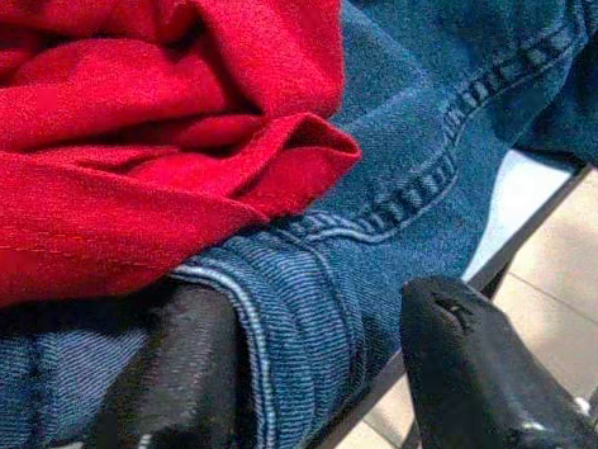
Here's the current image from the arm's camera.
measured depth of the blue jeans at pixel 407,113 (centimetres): 15.3
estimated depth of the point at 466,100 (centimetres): 18.4
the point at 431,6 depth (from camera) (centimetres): 17.8
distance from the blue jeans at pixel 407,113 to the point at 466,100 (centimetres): 4.2
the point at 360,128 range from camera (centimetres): 14.3
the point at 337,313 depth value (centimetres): 10.4
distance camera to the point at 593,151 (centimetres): 20.7
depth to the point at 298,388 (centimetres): 9.2
